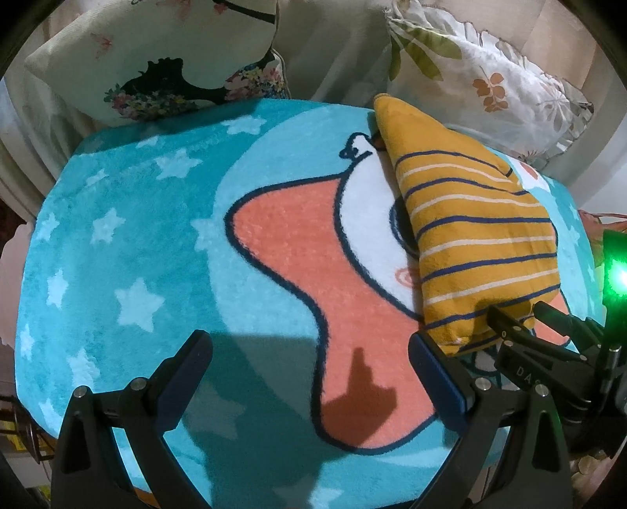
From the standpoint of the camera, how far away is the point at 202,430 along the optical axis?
14.8cm

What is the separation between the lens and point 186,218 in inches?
8.59

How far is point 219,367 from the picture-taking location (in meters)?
0.171

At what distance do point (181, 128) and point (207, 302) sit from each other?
0.255m

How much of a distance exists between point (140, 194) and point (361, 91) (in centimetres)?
37.1

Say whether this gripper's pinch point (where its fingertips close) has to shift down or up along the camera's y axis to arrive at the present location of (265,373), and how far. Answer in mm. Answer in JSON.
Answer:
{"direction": "down", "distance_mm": 54}

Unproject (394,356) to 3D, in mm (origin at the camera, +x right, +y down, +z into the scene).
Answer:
(71, 80, 185)

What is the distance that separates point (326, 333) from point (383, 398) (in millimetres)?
76

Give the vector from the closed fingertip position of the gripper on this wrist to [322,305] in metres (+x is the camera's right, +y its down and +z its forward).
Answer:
(0.010, 0.002, 0.068)

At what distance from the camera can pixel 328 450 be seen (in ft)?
0.492

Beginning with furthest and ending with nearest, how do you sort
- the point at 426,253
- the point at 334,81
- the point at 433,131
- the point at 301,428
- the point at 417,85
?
the point at 334,81 → the point at 417,85 → the point at 433,131 → the point at 426,253 → the point at 301,428

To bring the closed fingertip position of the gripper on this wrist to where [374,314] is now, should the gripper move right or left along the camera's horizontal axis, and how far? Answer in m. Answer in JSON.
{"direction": "right", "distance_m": 0.055}

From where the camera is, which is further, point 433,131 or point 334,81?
point 334,81

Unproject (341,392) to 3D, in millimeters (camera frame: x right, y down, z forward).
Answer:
(24, 104, 171)

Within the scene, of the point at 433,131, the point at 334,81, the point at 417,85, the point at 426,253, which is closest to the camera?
the point at 426,253

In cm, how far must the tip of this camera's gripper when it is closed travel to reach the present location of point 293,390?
7.9

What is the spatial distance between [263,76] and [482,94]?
0.331 m

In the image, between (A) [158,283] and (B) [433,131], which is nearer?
(A) [158,283]

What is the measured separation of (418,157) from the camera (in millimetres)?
212

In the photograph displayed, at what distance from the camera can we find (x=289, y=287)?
0.664 feet

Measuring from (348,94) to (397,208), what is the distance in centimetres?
25.4

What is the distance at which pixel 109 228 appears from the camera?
204 mm

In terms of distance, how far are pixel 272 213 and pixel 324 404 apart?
178 mm

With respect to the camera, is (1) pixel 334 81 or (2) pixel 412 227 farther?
(1) pixel 334 81

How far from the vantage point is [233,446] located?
0.145 meters

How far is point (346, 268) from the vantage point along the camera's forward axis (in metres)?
0.212

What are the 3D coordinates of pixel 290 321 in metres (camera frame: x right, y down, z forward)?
(-0.016, 0.049, 0.192)
